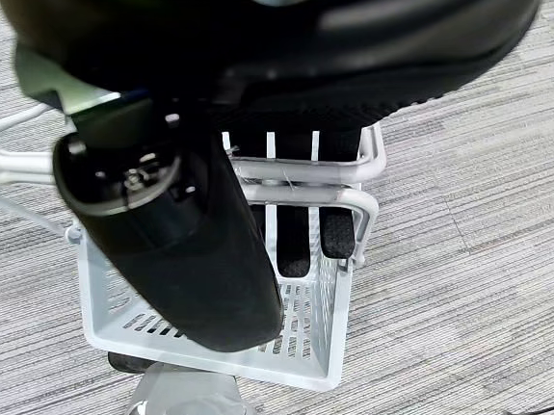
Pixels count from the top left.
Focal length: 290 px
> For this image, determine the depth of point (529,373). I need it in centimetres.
54.3 centimetres
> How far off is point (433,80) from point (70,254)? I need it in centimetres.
64.5 centimetres
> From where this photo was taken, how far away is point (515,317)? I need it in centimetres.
57.0 centimetres
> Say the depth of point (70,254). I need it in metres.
0.536 metres
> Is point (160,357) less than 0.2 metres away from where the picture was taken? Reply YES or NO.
NO
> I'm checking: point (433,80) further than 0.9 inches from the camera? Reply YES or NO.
YES
